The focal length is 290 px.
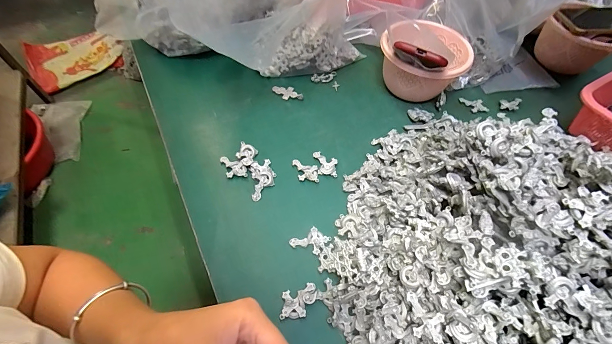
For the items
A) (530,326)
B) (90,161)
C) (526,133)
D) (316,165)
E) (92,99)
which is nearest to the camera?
(530,326)

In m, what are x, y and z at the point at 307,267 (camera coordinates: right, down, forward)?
(0.002, 0.117, 0.359)

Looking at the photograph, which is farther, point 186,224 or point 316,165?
point 186,224

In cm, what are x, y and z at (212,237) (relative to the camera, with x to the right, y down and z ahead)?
(-11.9, 8.4, 37.4)

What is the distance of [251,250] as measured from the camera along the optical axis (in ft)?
1.213

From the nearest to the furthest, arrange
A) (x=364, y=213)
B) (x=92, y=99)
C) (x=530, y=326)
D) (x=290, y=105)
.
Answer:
1. (x=530, y=326)
2. (x=364, y=213)
3. (x=290, y=105)
4. (x=92, y=99)

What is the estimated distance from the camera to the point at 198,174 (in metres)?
0.426

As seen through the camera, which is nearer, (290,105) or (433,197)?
(433,197)

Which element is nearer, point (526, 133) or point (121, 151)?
point (526, 133)

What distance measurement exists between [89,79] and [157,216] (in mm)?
986

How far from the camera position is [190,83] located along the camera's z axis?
54.1cm

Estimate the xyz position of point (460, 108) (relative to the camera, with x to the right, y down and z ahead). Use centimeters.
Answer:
(27.8, -11.4, 52.6)

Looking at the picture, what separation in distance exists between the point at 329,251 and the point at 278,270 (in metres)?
0.065

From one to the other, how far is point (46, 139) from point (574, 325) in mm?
1689

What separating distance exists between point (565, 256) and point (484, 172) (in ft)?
0.326

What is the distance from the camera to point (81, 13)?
6.052 feet

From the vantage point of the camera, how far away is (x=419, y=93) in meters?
0.507

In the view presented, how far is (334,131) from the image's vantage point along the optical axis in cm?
49.1

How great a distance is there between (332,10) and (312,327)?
1.643 feet

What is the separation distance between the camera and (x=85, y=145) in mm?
1332

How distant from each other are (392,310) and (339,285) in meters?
0.062

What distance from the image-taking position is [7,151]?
43.53 inches

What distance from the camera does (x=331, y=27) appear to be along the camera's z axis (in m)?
0.556
